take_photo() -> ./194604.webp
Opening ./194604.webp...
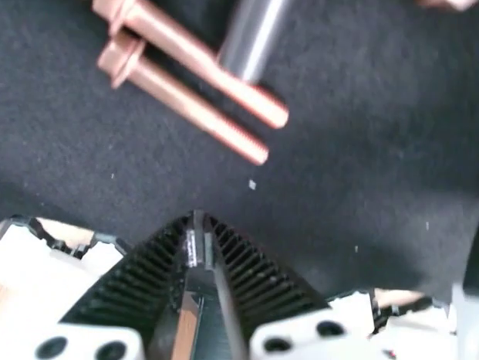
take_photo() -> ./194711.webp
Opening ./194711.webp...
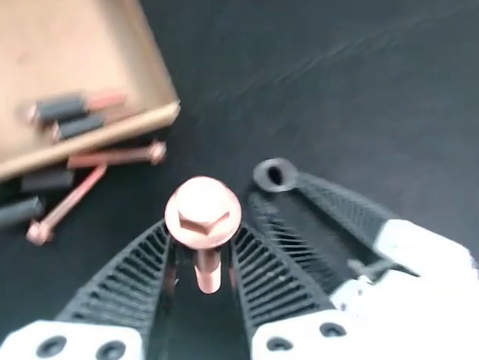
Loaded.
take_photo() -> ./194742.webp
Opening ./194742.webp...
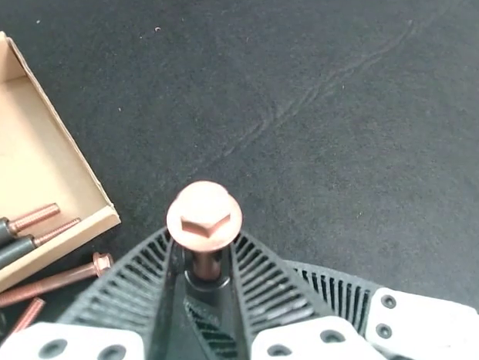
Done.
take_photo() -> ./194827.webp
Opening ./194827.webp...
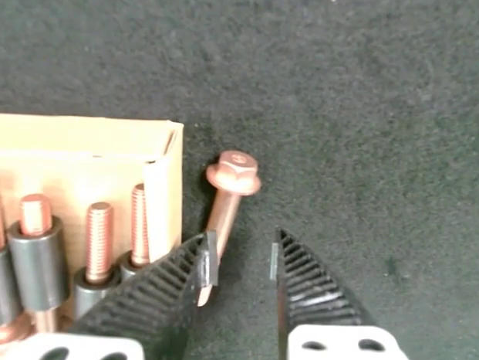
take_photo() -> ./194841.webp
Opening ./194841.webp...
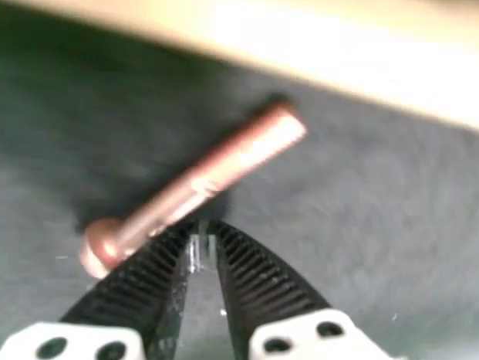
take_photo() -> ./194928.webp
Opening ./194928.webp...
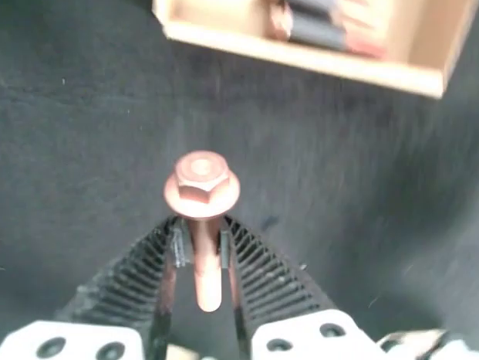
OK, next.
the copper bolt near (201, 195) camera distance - 4.0 inches
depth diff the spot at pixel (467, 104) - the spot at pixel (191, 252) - 3.7 inches
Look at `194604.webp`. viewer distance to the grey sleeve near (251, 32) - 4.3 inches
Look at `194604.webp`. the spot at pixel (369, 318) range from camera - 8.8 inches
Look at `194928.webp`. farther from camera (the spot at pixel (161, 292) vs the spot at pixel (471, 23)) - the spot at pixel (471, 23)
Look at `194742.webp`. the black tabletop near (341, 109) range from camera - 12.2 inches
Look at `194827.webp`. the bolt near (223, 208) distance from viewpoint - 5.6 inches
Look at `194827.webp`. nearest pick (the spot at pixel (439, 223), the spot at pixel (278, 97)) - the spot at pixel (278, 97)
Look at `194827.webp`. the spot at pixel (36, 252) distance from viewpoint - 4.8 inches
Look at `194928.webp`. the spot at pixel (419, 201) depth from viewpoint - 9.4 inches
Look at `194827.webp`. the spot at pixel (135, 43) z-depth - 4.7 inches
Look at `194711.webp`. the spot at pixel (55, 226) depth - 10.8 inches
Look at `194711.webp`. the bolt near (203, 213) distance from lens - 4.0 inches
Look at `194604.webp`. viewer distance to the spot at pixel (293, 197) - 6.5 inches
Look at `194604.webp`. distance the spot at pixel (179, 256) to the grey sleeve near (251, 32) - 2.9 inches
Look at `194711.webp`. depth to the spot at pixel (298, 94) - 12.4 inches
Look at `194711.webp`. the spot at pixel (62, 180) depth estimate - 10.8 inches
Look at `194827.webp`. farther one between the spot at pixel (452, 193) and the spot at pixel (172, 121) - the spot at pixel (452, 193)
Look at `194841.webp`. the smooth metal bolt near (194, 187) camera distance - 4.4 inches
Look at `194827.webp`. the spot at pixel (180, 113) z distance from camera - 5.2 inches
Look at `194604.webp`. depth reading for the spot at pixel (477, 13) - 4.0 inches
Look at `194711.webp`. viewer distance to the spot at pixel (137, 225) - 11.3 inches
